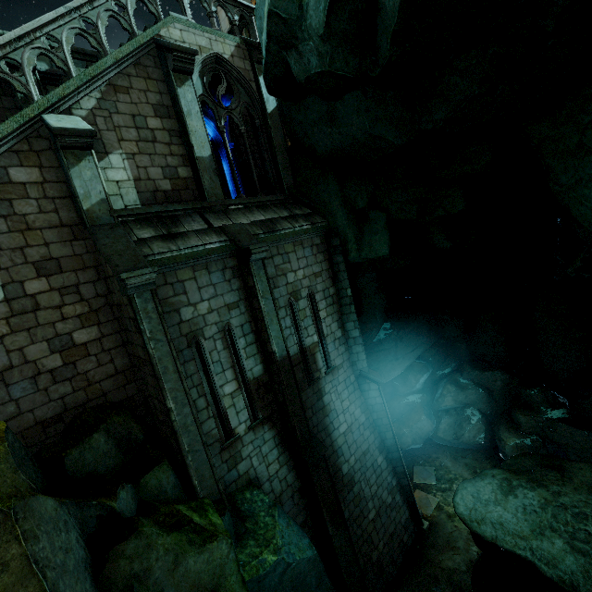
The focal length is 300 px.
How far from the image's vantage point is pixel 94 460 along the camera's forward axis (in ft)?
18.9

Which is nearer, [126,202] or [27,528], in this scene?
[27,528]

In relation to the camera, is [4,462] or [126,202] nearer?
[4,462]

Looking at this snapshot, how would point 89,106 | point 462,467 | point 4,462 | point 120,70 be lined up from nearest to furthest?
1. point 4,462
2. point 89,106
3. point 120,70
4. point 462,467

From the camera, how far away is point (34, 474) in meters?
4.87

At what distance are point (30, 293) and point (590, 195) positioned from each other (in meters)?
12.5

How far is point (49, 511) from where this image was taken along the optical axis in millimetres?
3604

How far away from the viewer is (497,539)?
25.0 feet

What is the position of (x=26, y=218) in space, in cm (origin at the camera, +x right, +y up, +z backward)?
(-573, 164, -629)

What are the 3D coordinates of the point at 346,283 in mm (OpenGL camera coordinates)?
(1935, 479, -11359)

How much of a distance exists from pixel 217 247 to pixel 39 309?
4086 mm

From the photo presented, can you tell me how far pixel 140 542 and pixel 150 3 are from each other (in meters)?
12.4

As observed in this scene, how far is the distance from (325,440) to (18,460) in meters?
8.32

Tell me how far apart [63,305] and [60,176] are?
2937 millimetres

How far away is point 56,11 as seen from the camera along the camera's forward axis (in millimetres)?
6617

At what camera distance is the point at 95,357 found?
23.0ft

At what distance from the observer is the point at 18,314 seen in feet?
20.1

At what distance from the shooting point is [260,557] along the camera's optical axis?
21.6ft

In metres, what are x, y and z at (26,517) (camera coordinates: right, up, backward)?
(-2.95, -2.42, -3.24)

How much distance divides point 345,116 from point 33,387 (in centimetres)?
921

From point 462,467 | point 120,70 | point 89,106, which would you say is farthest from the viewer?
point 462,467

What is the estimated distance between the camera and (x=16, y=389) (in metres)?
6.07

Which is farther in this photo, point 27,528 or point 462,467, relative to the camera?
point 462,467
